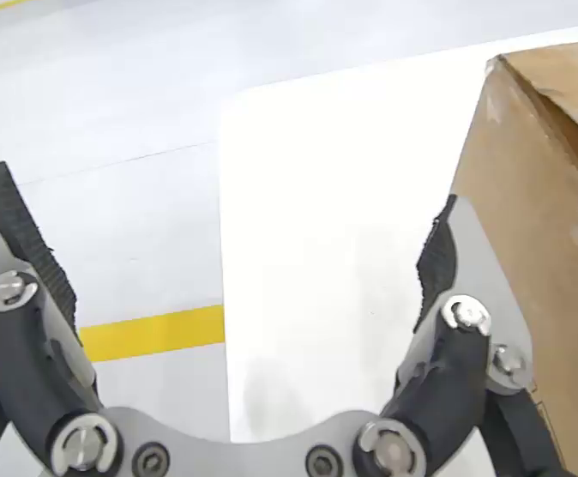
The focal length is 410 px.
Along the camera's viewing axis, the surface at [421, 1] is 5 ft out.
